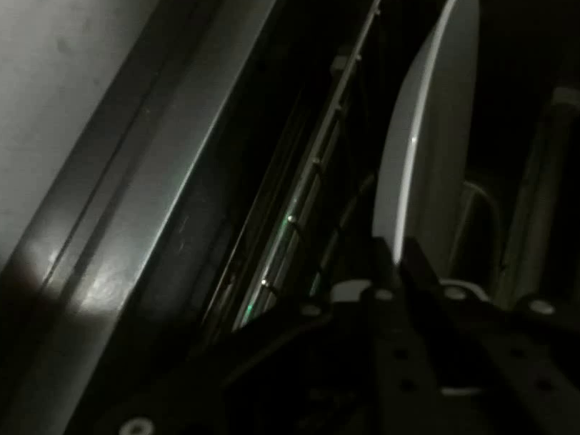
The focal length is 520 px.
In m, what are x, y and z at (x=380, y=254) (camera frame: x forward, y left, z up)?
(0.148, -0.025, -0.010)

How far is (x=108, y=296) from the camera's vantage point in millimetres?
169

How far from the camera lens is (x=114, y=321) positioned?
0.169 meters

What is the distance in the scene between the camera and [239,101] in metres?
0.204

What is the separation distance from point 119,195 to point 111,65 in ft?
0.177

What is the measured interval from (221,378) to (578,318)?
0.077m

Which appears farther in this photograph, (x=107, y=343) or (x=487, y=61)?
(x=487, y=61)

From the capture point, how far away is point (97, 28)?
18.4cm

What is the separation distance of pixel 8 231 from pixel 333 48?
0.190 meters

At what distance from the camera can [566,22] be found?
0.770 ft

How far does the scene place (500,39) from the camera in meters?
0.257

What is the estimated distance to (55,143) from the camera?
7.09 inches

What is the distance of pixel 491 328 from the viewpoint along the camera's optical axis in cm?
10.4

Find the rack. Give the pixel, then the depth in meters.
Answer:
[316,159], 0.188 meters

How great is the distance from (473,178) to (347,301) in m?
0.244

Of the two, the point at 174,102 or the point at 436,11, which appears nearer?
the point at 174,102

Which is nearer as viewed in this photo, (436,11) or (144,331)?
(144,331)

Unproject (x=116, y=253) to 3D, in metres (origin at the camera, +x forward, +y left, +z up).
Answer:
(0.172, 0.057, -0.012)
